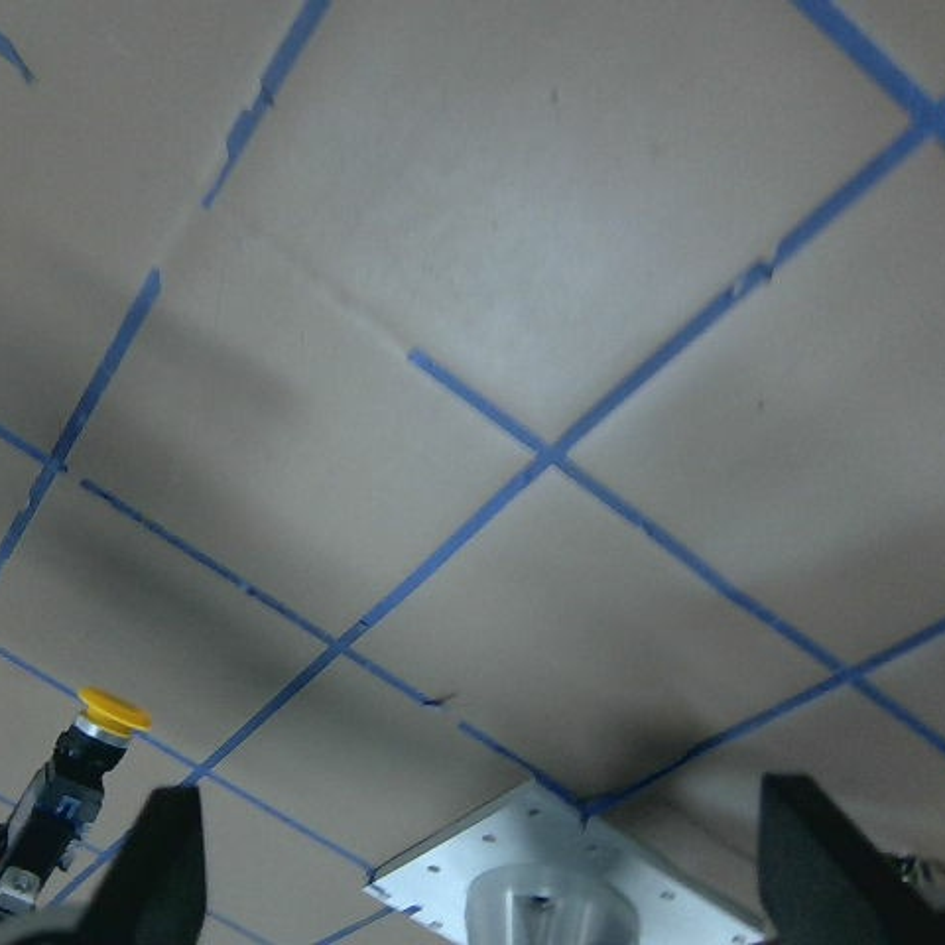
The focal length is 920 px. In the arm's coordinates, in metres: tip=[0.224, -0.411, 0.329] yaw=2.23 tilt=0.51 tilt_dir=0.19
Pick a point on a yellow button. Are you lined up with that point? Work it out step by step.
Yellow button: at (109, 709)
Spot straight below the gripper: (603, 218)
Offset right in the picture ≈ -0.251 m
Offset up in the picture ≈ -0.262 m
Picture right, in the arm's axes = (cos(yaw), sin(yaw)) = (cos(2.23), sin(2.23)) = (-0.612, 0.790)
Picture up, in the arm's axes = (-sin(yaw), cos(yaw)) = (-0.790, -0.612)
Move = offset right × picture right + offset up × picture up = -0.251 × (-0.612, 0.790) + (-0.262) × (-0.790, -0.612) = (0.361, -0.038) m
Target = tip + move = (0.224, -0.411) + (0.361, -0.038) = (0.585, -0.449) m
Length of the move = √(0.361² + (-0.038)²) = 0.363 m
Lined up (within 0.02 m)? 0.363 ≥ 0.02, so no
